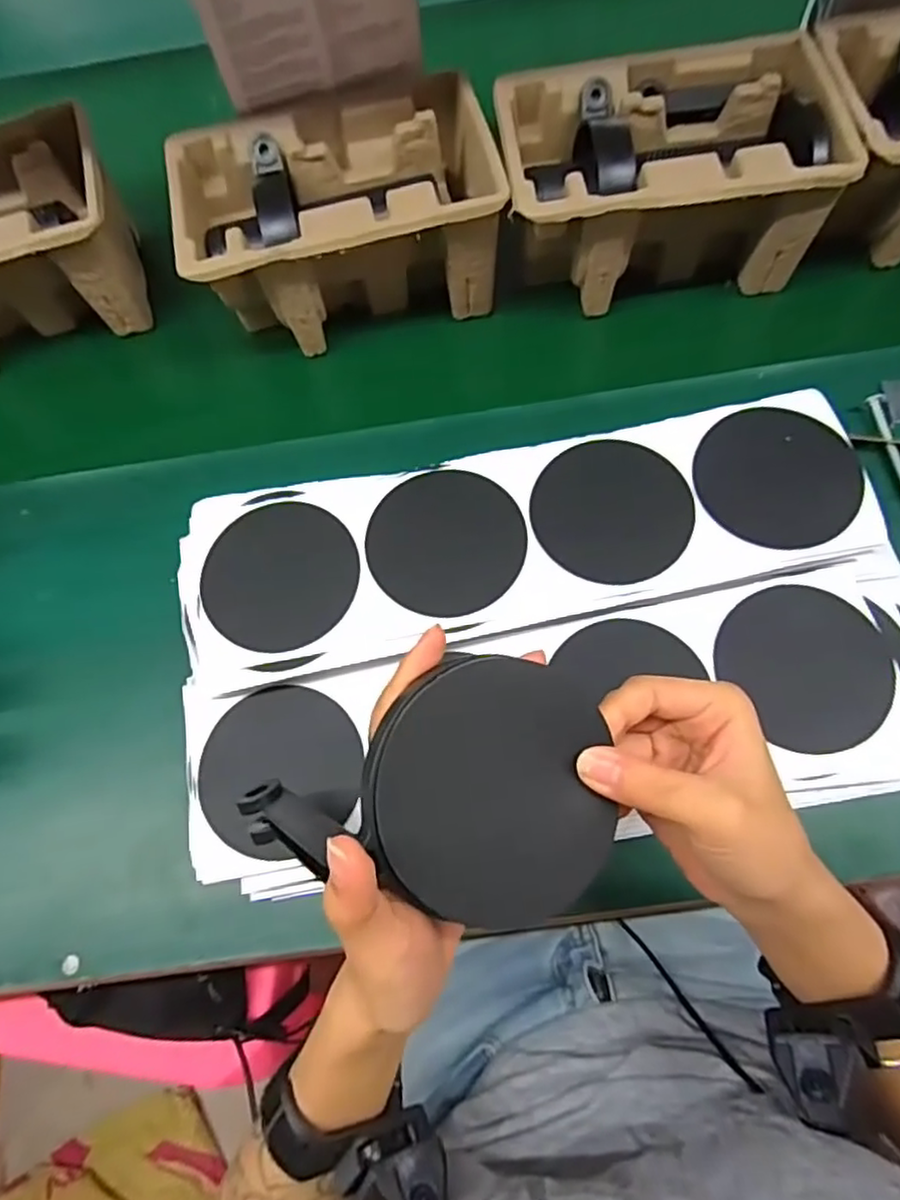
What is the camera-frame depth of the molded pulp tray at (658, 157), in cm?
48.7
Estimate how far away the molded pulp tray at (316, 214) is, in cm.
50.0
